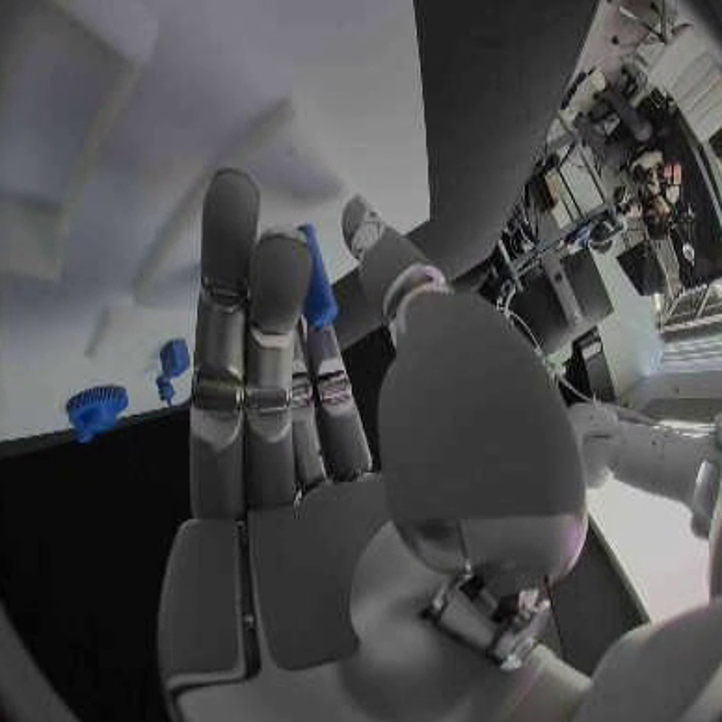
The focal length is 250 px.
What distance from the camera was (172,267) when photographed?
104 mm

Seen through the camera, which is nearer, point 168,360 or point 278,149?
point 278,149

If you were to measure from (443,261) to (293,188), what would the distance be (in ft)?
1.099

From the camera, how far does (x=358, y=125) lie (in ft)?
0.302

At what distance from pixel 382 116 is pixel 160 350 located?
200 millimetres

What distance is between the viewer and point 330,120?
8.3 centimetres

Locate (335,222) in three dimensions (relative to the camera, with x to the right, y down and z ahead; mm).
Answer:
(-17, -72, 151)

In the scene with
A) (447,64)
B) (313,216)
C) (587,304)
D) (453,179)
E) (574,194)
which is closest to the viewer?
(447,64)

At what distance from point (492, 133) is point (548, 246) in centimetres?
105.2

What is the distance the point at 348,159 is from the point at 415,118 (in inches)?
1.58

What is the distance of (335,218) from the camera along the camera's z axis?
148 mm

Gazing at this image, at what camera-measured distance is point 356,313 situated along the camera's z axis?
0.426 meters

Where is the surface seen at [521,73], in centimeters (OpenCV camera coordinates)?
(9.5, -13.6, 8.7)

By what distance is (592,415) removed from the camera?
1.017ft

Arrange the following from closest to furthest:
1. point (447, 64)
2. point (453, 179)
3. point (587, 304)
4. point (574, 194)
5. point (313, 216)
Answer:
point (447, 64), point (313, 216), point (453, 179), point (587, 304), point (574, 194)

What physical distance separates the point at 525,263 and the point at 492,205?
0.942 meters

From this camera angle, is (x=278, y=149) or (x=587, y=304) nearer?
(x=278, y=149)

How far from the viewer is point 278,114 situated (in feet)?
0.231

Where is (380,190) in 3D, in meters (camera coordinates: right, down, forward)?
(0.012, -0.088, 0.145)

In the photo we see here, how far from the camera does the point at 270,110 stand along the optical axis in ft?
0.222

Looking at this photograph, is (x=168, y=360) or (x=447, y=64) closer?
(x=447, y=64)

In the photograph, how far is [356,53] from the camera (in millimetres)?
61
